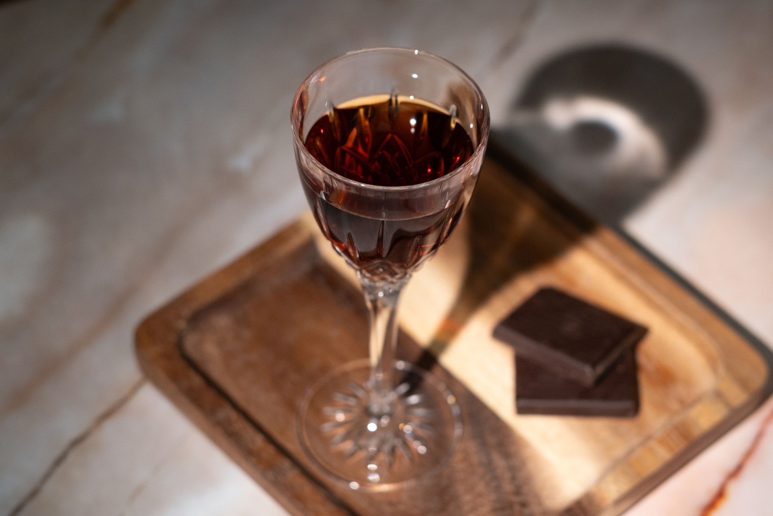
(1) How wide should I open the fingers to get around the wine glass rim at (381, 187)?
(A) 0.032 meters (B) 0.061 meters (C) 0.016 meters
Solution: (B)
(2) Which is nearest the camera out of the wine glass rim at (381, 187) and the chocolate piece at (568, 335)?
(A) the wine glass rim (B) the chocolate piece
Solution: (A)
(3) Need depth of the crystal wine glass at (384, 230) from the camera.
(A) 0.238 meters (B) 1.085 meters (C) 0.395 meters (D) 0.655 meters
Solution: (C)
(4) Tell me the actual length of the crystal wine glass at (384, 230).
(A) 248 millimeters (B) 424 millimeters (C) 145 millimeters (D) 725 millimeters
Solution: (C)
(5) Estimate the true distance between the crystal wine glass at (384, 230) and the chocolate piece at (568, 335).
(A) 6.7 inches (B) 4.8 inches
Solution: (B)
